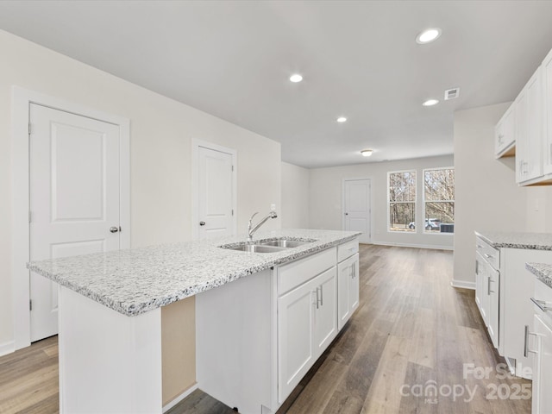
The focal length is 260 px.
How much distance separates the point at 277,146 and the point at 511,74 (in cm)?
359

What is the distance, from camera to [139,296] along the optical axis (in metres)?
0.77

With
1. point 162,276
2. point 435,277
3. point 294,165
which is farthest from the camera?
point 294,165

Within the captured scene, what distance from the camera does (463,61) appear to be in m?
2.36

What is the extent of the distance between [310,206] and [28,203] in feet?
24.9

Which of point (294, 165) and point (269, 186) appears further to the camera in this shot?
point (294, 165)

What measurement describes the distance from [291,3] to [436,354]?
8.93ft

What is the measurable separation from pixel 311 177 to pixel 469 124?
5.63 m

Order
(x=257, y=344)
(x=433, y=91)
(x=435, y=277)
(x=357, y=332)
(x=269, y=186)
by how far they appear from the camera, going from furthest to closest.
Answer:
(x=269, y=186)
(x=435, y=277)
(x=433, y=91)
(x=357, y=332)
(x=257, y=344)

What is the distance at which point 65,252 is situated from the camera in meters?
2.37

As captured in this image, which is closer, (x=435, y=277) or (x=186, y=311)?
(x=186, y=311)

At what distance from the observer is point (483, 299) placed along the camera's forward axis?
237cm

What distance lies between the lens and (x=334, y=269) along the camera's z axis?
2.08m

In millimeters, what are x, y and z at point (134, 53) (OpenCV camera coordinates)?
(-1222, -1326, 2277)

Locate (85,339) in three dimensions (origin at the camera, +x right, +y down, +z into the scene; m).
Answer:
(-0.66, 0.46, 0.92)

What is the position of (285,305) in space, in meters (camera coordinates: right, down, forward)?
(0.05, 0.53, 1.41)

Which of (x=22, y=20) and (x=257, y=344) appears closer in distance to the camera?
(x=257, y=344)

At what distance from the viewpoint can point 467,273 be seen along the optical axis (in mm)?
3604

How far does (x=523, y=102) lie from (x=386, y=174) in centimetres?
542

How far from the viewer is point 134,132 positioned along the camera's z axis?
2879 millimetres

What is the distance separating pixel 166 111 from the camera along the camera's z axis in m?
3.19

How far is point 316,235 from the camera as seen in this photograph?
2.32 m

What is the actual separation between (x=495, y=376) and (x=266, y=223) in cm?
380
